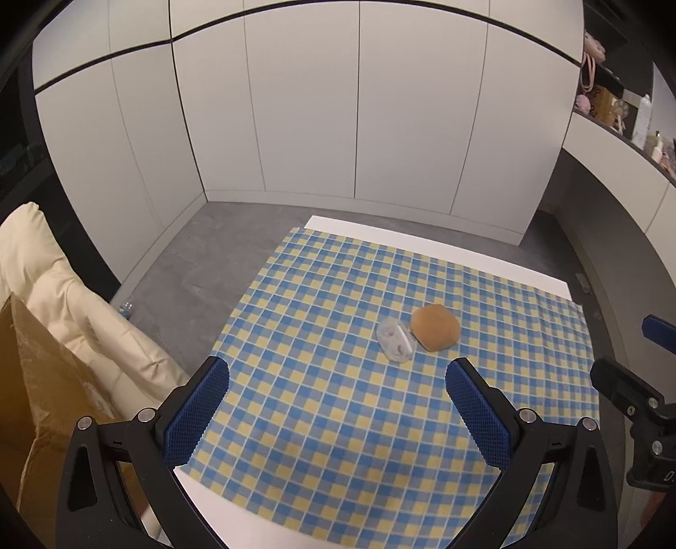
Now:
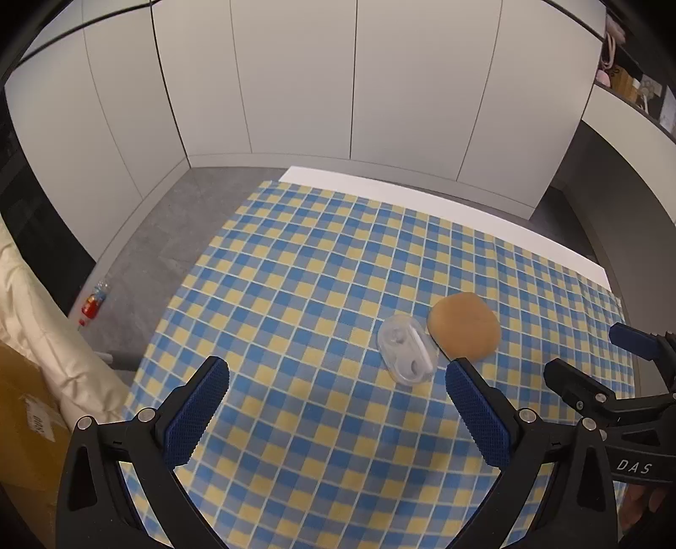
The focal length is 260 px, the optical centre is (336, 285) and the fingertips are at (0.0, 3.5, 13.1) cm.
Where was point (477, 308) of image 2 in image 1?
[443, 314]
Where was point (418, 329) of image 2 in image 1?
[403, 328]
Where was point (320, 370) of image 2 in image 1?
[340, 353]
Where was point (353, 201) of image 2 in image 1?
[359, 244]
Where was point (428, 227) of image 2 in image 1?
[412, 261]
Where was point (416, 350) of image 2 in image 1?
[401, 339]
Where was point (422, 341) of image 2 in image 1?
[405, 334]
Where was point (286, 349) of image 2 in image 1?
[318, 341]
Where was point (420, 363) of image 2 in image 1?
[403, 346]
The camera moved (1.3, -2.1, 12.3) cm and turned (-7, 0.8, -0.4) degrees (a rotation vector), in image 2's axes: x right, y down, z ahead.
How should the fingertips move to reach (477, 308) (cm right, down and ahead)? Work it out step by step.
Match in image 1: (443, 314)
Lens distortion: too large to triangulate
Estimated depth ~ 20.3 cm
Right of the camera ~ 12.3 cm
Down from the camera ~ 2.0 cm
From the fingertips = (right, down, depth) - fingertips = (12.3, 2.0, 20.3) - (0.0, 3.5, 13.1) = (12.3, -1.5, 7.2) cm
Between the fingers? no
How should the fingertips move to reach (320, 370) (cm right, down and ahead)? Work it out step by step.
Match in image 1: (340, 353)
Lens distortion: small
With the camera's turn undone = (340, 353) rotated by (7, -0.8, 0.4) degrees = (336, 320)
Parallax in y = 320 - 370 = -50 px
Pixels from centre = 320 - 285 = 35 px
Depth = (focal length * move down - pixels from centre * move ahead) / parallax = (260 * (-2.1) - 35 * 12.3) / (-50) = (-546 - 430.5) / (-50) = -976.5 / (-50) = 19.5 cm
Right of the camera ~ -1.3 cm
Down from the camera ~ 6.6 cm
From the fingertips = (right, down, depth) - fingertips = (-1.3, 6.6, 19.5) - (0.0, 3.5, 13.1) = (-1.3, 3.1, 6.4) cm
Between the fingers? no
